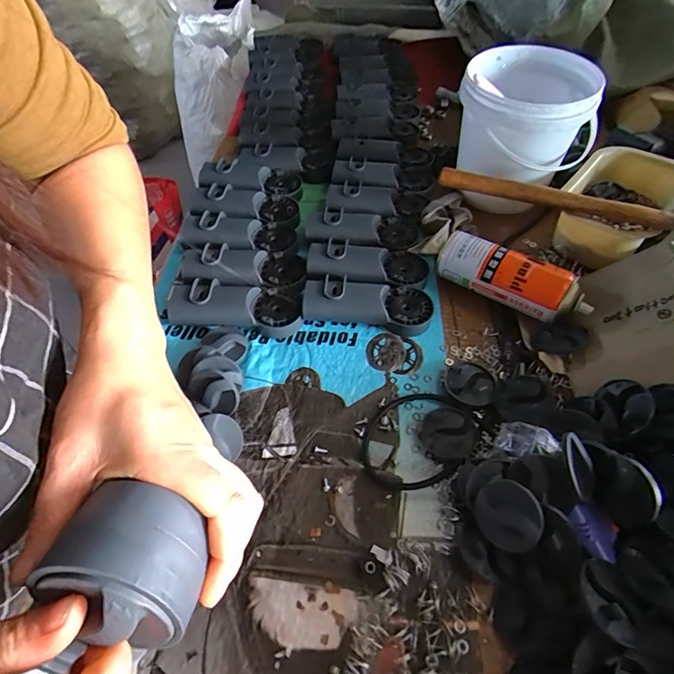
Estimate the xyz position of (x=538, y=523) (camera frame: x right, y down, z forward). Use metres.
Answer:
(0.162, 0.150, 0.344)

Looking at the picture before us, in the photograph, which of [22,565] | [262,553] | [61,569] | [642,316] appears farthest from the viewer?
[642,316]

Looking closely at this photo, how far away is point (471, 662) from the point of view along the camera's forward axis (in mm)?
350

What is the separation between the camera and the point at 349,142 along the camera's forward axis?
747mm

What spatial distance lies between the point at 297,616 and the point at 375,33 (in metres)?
1.180

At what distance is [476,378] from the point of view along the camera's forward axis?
0.490 metres

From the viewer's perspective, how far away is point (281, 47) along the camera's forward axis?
94.7cm

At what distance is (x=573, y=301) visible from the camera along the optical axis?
512 mm

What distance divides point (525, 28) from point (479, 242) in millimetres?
711

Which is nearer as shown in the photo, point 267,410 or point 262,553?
point 262,553

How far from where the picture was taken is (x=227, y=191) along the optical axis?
0.668m

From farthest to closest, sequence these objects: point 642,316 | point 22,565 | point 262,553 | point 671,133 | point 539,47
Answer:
point 671,133 > point 539,47 > point 642,316 > point 262,553 > point 22,565

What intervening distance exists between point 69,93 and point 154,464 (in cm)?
22.6

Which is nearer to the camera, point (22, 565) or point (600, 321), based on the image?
point (22, 565)

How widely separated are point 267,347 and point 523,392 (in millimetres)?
302

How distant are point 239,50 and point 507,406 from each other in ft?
3.913

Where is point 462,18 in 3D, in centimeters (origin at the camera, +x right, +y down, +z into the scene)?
(27.8, -70.6, 94.8)

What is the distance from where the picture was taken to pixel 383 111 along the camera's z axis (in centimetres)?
81.7

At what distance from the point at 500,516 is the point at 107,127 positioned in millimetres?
425

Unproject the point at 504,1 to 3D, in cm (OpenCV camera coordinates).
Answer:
(35.4, -71.1, 90.6)

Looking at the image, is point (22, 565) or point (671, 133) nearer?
point (22, 565)

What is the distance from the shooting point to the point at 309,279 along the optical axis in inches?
21.79

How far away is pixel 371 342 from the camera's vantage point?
1.764ft
